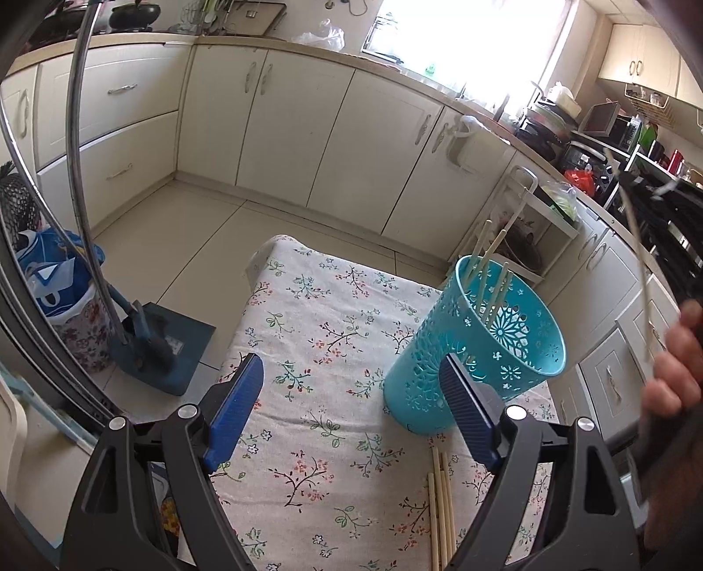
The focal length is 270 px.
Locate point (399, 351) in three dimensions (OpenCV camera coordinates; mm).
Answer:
(62, 82, 331)

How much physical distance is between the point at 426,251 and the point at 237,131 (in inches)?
41.68

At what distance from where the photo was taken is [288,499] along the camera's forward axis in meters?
0.165

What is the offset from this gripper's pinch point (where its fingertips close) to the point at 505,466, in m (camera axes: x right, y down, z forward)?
(0.040, 0.012, -0.081)

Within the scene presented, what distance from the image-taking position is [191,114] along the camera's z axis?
910 millimetres

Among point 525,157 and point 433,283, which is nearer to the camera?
point 525,157

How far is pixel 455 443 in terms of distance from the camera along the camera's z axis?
25.5cm

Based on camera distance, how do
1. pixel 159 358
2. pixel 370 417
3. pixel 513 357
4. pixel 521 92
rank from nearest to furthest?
pixel 513 357
pixel 370 417
pixel 159 358
pixel 521 92

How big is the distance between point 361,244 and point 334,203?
23.9 cm

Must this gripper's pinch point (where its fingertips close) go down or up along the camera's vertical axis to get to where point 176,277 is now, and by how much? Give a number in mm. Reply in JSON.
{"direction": "up", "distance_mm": 62}

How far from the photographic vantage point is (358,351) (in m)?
0.306

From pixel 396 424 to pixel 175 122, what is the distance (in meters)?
1.404

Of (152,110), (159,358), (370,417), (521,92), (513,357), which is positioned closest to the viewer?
(513,357)

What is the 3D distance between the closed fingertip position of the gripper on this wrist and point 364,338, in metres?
0.196

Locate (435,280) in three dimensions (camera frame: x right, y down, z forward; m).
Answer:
(0.425, -0.029, 1.311)

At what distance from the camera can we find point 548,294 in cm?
98.7

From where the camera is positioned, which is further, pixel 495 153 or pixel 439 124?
pixel 439 124

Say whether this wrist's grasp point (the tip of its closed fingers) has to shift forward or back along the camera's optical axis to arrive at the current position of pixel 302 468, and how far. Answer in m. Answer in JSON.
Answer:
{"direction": "forward", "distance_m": 0.061}

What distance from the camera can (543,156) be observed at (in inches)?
43.63

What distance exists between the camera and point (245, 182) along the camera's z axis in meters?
1.148

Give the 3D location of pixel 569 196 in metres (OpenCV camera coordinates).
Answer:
(0.889, -0.364, 0.787)

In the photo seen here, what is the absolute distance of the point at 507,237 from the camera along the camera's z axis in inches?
40.54

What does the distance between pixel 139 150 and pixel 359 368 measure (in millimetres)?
1192

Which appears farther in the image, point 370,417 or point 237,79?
point 237,79

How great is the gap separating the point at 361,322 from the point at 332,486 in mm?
202

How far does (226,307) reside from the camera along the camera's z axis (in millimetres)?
784

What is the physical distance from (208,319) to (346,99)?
933 mm
